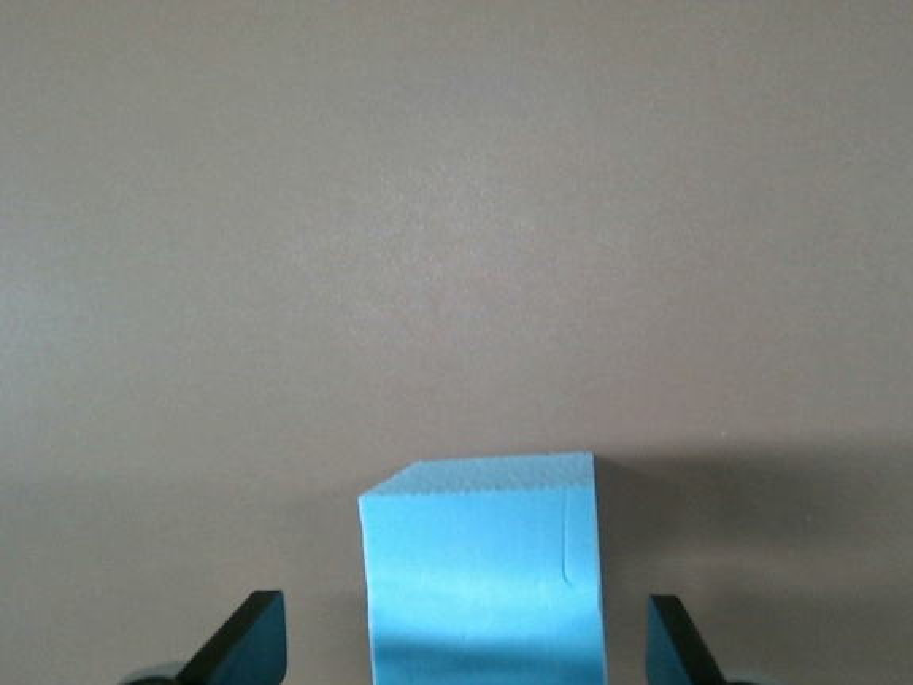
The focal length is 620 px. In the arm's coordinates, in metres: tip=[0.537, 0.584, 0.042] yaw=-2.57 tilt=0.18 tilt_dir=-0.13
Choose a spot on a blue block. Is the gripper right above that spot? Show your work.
Blue block: pixel (481, 555)
Where the gripper would land: (471, 607)
Gap right in the picture ≈ 0.007 m
Gap up in the picture ≈ 0.020 m
Picture right, in the arm's axes = (cos(yaw), sin(yaw)) = (cos(-2.57), sin(-2.57)) = (-0.841, -0.541)
Picture up, in the arm's axes = (-sin(yaw), cos(yaw)) = (0.541, -0.841)
Move = gap right × picture right + gap up × picture up = 0.007 × (-0.841, -0.541) + 0.020 × (0.541, -0.841) = (0.005, -0.021) m
Target = tip + move = (0.537, 0.584) + (0.005, -0.021) = (0.542, 0.563) m
Length of the move = √(0.005² + (-0.021)²) = 0.022 m
Lined up (within 0.02 m)? 0.022 ≥ 0.02, so no
